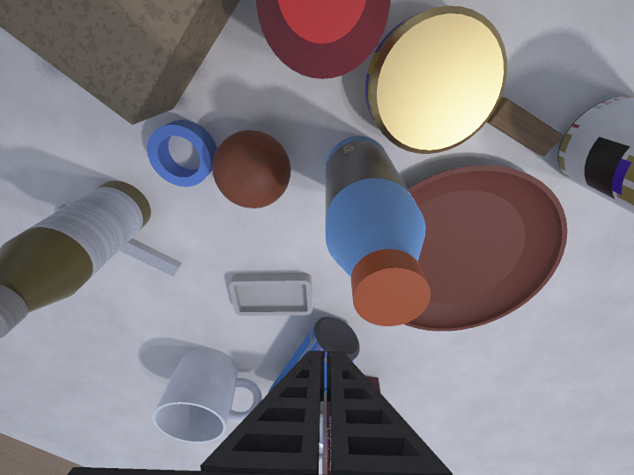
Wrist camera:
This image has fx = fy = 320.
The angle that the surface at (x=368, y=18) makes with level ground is 57°.
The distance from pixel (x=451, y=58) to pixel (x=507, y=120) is 7 centimetres.
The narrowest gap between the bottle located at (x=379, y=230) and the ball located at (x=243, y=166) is 3 centimetres.
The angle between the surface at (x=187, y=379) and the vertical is 2°.
